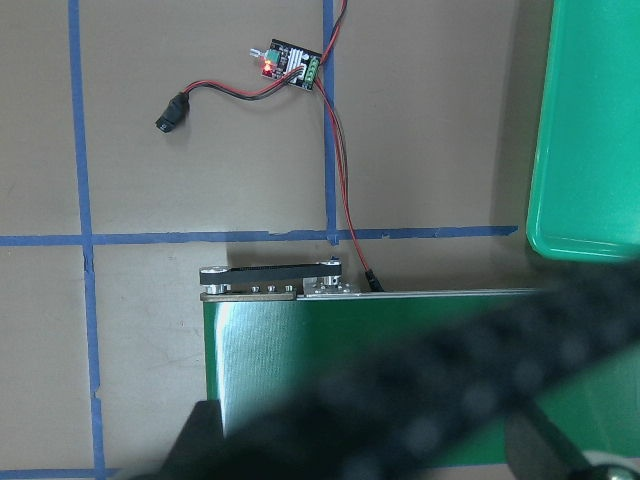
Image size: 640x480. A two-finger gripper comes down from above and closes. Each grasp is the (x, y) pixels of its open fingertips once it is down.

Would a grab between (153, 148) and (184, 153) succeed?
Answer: No

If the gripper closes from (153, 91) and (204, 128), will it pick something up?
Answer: Yes

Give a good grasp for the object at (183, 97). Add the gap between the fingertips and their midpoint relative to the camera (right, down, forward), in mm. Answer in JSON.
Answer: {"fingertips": [[160, 102], [193, 124]], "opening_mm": 36, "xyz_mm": [-138, -122, 440]}

